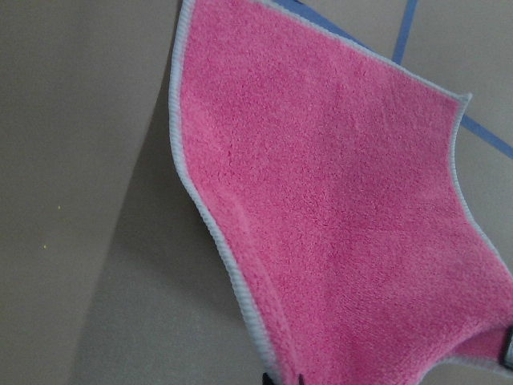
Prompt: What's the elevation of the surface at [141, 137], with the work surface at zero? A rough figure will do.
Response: 0 inches

